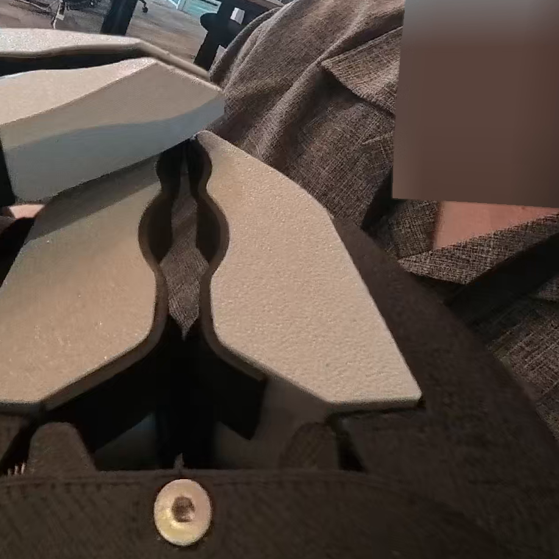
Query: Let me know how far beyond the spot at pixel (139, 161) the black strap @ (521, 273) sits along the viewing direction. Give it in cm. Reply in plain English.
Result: Approximately 12.1 cm.
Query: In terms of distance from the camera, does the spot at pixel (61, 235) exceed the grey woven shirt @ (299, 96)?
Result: no
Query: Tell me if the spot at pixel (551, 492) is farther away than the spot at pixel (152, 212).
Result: no
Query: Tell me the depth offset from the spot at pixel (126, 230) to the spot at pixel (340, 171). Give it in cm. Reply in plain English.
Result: Depth difference is 18.2 cm.
